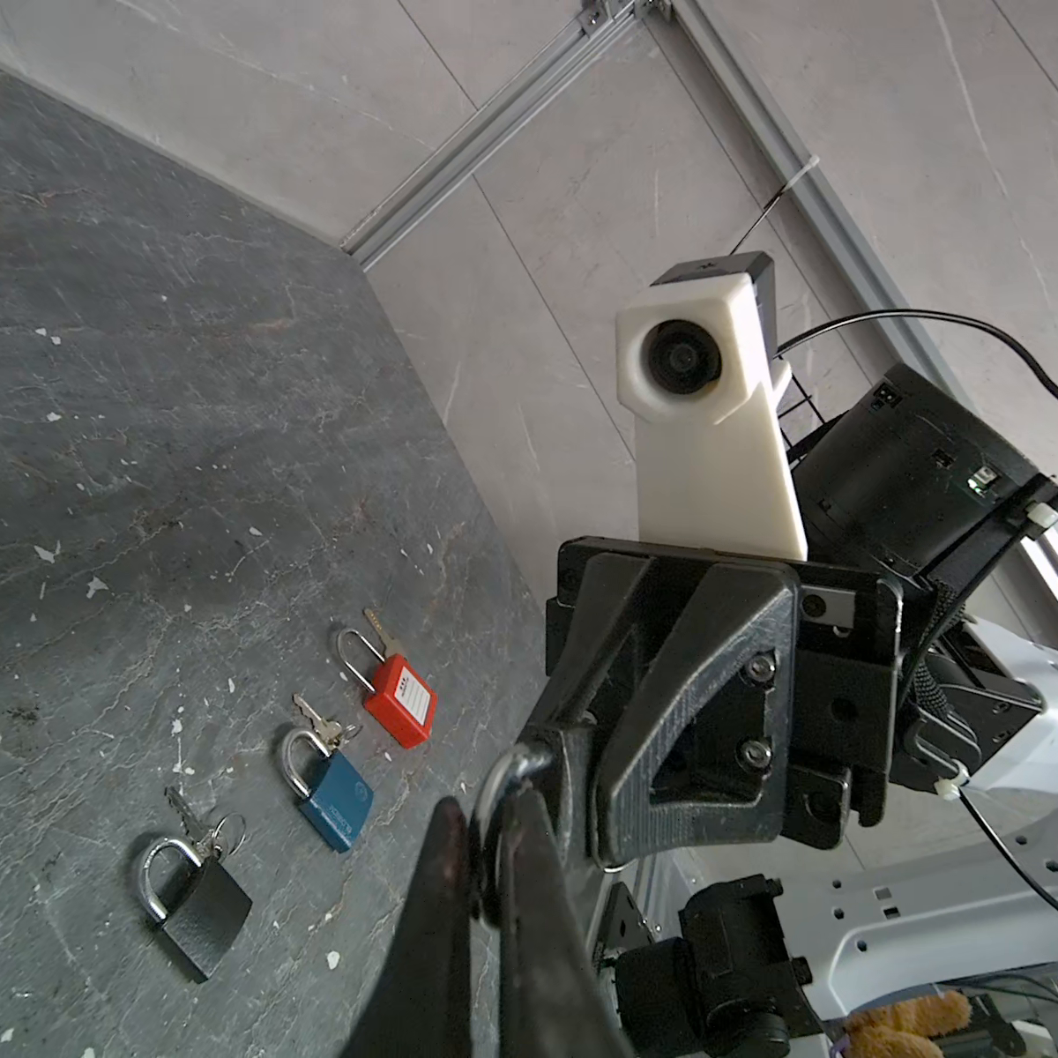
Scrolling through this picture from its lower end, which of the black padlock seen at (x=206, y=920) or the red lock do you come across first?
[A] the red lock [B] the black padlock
B
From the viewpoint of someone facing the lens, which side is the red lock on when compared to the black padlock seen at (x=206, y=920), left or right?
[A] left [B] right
A
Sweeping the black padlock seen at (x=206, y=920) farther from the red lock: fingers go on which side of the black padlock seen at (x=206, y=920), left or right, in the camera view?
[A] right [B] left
A
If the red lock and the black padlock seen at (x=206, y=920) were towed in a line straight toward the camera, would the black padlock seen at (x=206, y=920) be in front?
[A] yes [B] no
A
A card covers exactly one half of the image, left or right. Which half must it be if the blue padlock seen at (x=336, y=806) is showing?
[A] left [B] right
B
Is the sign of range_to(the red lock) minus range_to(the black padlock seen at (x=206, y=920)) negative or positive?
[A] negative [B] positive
B
